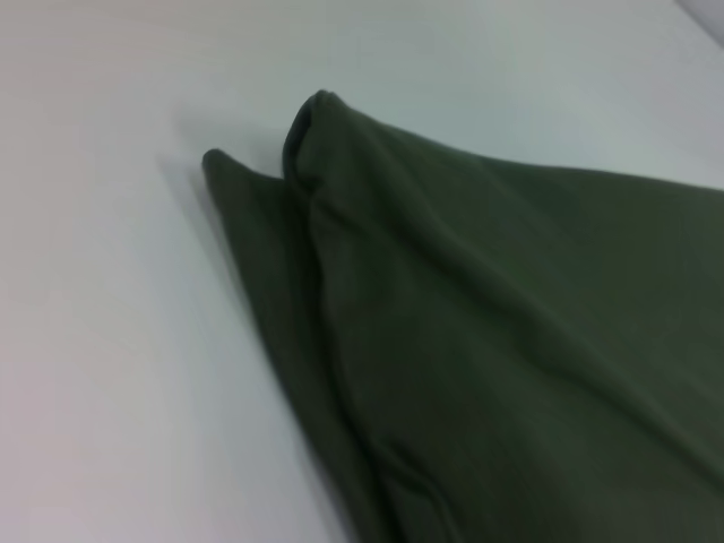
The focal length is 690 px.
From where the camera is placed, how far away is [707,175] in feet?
1.88

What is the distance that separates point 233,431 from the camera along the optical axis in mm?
214

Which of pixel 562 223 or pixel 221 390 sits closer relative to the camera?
pixel 221 390

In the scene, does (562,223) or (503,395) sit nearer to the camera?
(503,395)

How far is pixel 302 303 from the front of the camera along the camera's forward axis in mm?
260

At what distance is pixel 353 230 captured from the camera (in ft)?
0.94

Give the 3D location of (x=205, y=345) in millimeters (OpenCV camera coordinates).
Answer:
(-50, 23, 230)

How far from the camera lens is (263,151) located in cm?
31.5

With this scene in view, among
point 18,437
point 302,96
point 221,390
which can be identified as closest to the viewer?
point 18,437

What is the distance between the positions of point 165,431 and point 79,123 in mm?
136

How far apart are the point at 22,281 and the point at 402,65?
0.30 meters

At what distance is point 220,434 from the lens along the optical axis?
0.692ft

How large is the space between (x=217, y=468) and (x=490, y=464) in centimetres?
9.7

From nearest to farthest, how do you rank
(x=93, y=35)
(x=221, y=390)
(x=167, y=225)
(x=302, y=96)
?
(x=221, y=390) → (x=167, y=225) → (x=93, y=35) → (x=302, y=96)

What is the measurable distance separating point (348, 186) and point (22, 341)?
5.58 inches

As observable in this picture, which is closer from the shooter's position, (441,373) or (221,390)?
(221,390)

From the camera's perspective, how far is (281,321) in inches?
9.84

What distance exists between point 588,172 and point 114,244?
32.8 cm

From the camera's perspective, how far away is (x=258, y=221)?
0.903ft

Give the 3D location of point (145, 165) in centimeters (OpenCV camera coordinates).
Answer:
(-8.3, -4.4, 27.4)

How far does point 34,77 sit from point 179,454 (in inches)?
6.71

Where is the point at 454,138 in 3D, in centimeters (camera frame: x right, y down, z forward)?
(5.9, -8.2, 41.0)

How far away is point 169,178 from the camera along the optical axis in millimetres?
275
